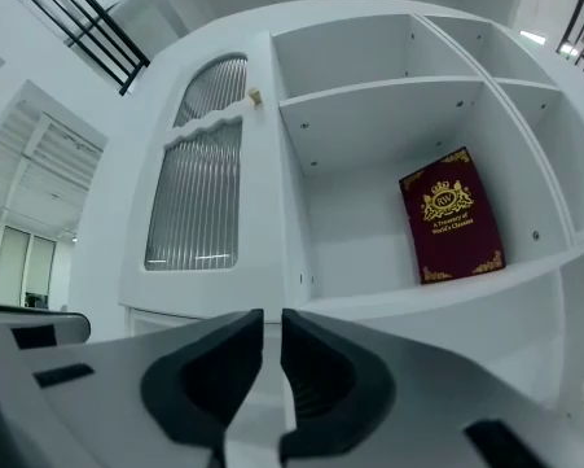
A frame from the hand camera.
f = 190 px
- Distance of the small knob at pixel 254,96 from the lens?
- 26.7 cm
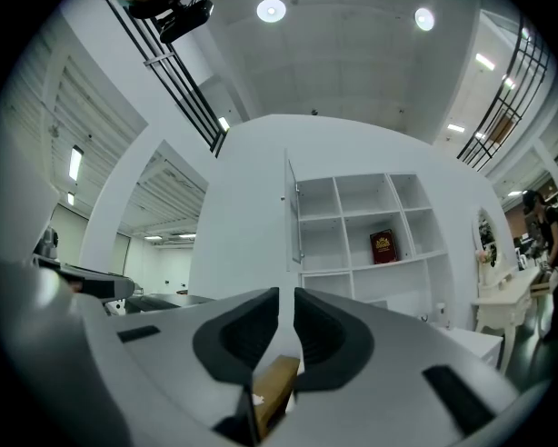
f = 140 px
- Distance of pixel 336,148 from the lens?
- 137.7 cm
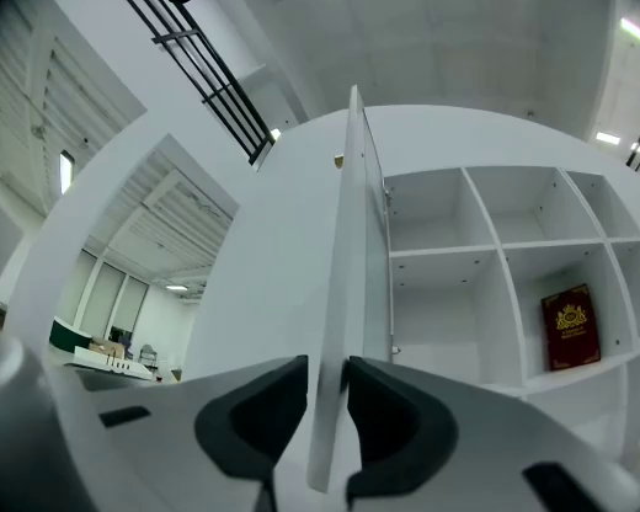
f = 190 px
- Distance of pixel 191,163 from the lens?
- 116.6 cm
